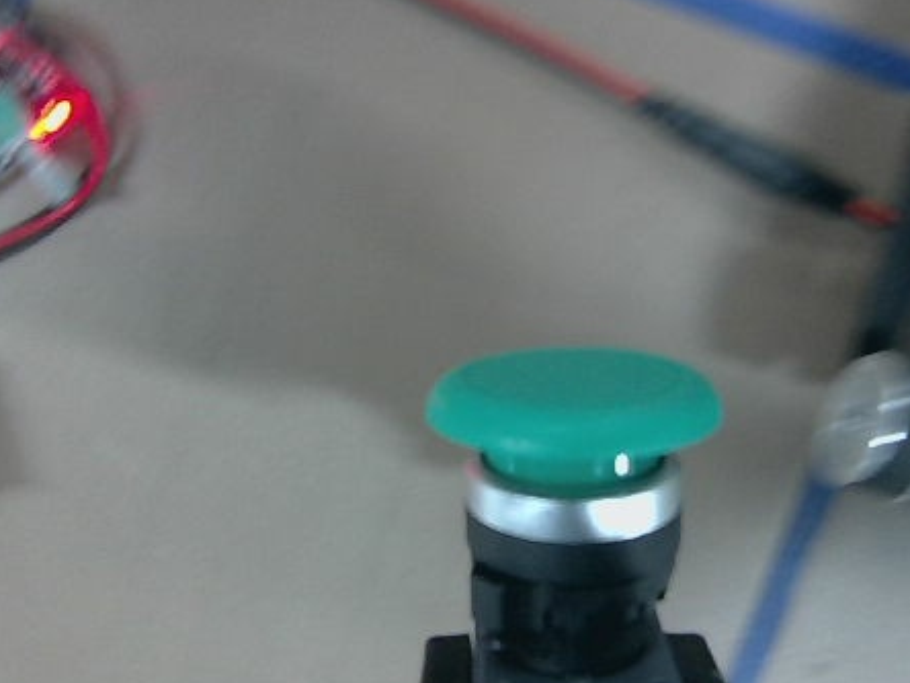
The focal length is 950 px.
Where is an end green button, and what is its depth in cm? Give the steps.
Pixel: (558, 419)
Edge pixels: (433, 426), (720, 415)
Apparent size = sqrt((720 - 433)**2 + (426 - 415)**2) = 287 px
Actual size ~ 4.0 cm
Depth = focal length * actual size / apparent size = 950 * 4.0 / 287 = 13.2 cm
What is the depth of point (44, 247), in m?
0.242
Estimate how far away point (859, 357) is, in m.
0.217
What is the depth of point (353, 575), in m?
0.261
